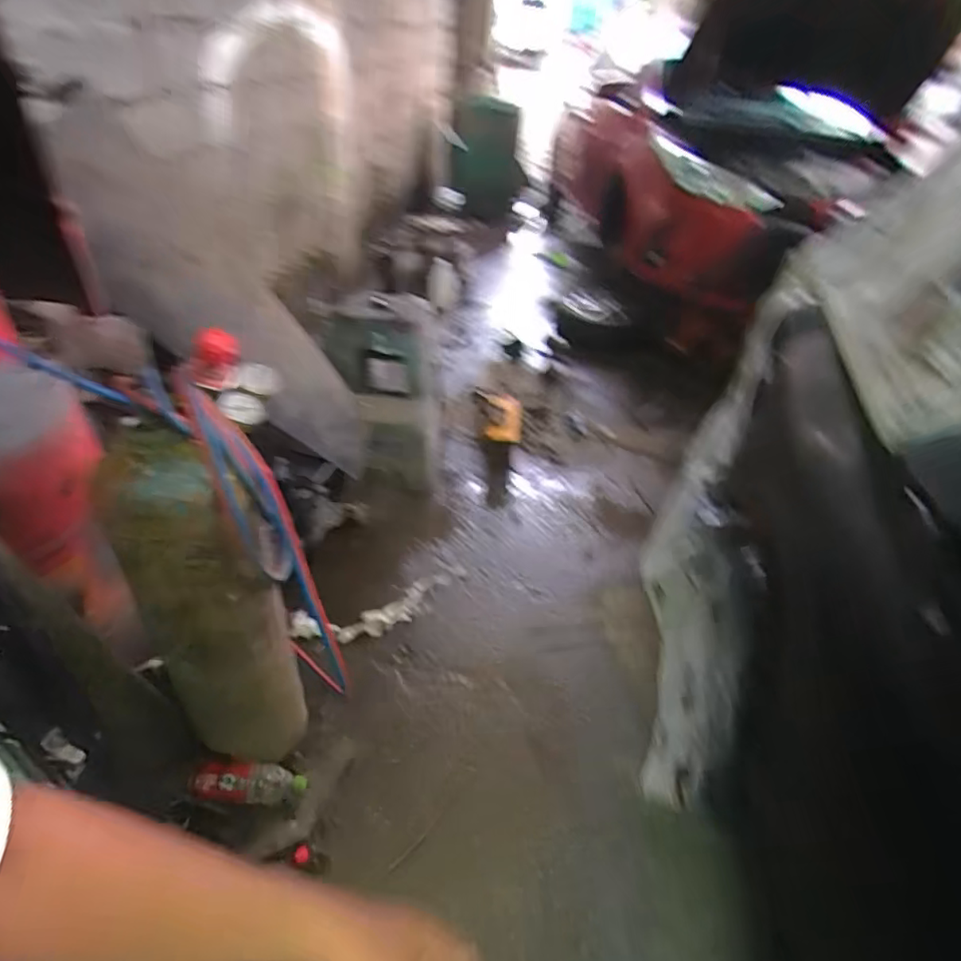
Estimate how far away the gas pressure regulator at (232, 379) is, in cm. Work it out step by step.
Edge pixels: (191, 350), (268, 414)
Actual span ≈ 17.6 cm
Span in pixels = sqrt((268 - 191)^2 + (414 - 350)^2) = 100 px
Focal length ≈ 590 px
Distance from the camera = focal length * actual span / span in pixels = 590 * 17.6 / 100 = 103.8 cm
